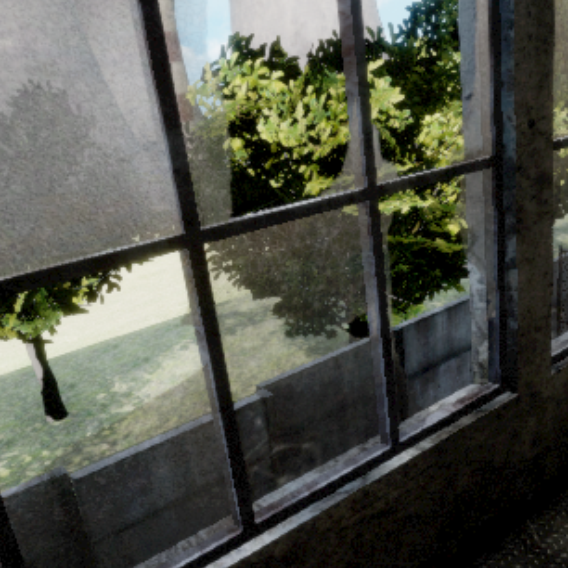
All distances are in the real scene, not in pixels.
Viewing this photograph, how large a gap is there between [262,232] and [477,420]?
339 inches

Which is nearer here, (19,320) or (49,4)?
(19,320)

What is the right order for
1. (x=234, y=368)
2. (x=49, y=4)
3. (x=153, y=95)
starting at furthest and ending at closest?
(x=49, y=4), (x=234, y=368), (x=153, y=95)

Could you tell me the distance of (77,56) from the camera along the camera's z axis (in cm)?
6785

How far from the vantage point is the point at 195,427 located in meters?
7.44

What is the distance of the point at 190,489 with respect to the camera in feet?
24.7

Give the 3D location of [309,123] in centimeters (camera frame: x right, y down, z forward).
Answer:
(36, -251, 1003)

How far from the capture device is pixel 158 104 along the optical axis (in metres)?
2.06

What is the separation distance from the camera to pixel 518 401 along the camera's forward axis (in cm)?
352

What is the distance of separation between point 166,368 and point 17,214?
755 cm

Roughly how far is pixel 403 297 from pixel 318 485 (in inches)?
353

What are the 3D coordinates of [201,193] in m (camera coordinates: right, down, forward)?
(-1.86, -1.90, 13.26)

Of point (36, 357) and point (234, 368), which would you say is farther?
point (234, 368)

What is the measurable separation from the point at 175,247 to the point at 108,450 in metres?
14.5

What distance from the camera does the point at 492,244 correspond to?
335cm

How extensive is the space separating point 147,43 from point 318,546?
7.08ft

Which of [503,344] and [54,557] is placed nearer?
[503,344]

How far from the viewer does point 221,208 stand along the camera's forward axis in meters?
13.2

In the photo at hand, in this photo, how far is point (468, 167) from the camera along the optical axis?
3112mm

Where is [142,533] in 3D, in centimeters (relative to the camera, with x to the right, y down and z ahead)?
(-182, 320, 714)

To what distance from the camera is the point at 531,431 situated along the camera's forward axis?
3.65 m

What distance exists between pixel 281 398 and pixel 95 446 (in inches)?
357

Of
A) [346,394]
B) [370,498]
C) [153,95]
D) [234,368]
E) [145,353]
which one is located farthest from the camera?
[145,353]
